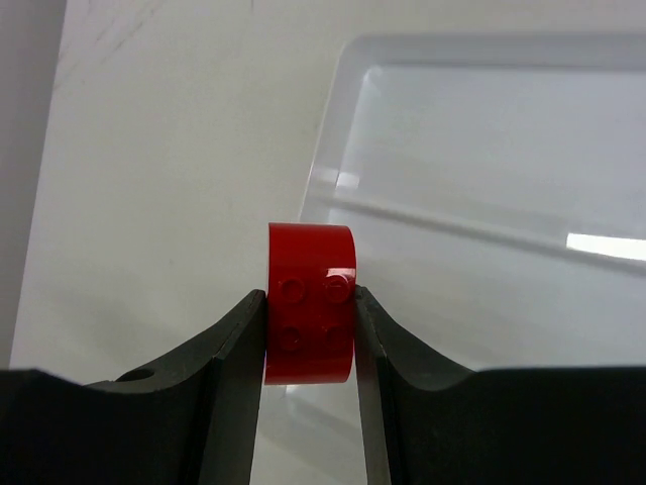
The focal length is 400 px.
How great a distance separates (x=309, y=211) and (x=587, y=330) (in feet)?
0.599

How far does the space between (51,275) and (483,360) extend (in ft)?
1.476

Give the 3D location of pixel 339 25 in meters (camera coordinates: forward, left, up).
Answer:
(0.289, -0.011, 0.160)

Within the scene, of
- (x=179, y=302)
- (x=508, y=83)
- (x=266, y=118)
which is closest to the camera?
(x=508, y=83)

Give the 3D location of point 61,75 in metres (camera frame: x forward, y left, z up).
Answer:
(0.459, 0.308, 0.198)

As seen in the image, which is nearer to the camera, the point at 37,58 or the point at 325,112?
the point at 325,112

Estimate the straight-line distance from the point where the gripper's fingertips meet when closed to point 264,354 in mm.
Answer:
28

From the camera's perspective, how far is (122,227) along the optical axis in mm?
388

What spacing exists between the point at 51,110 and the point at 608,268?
0.563m

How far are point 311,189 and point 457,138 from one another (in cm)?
10.5

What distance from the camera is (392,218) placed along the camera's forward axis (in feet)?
0.845

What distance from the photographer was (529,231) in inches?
8.58

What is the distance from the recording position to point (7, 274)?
49.1cm

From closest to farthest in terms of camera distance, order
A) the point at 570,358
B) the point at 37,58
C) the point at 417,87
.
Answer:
1. the point at 570,358
2. the point at 417,87
3. the point at 37,58

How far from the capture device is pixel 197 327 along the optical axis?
13.12 inches

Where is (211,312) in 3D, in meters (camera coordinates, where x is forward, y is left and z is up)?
(0.327, 0.093, -0.055)

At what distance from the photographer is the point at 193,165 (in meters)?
0.349

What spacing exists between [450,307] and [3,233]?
1.824 feet

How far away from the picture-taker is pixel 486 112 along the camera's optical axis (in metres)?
0.235

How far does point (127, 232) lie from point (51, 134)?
18.9 cm

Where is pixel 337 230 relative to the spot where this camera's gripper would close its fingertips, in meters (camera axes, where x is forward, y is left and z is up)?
(0.001, -0.010, 0.025)

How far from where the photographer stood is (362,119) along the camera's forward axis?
0.893 feet

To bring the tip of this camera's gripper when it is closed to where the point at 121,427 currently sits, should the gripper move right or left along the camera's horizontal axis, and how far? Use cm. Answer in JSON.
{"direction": "left", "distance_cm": 2.0}

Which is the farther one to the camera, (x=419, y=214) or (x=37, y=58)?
(x=37, y=58)

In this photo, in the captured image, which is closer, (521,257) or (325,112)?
(521,257)

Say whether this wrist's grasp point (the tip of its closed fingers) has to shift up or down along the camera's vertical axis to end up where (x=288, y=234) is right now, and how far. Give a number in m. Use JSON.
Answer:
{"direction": "up", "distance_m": 0.023}

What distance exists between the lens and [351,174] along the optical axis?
273 millimetres
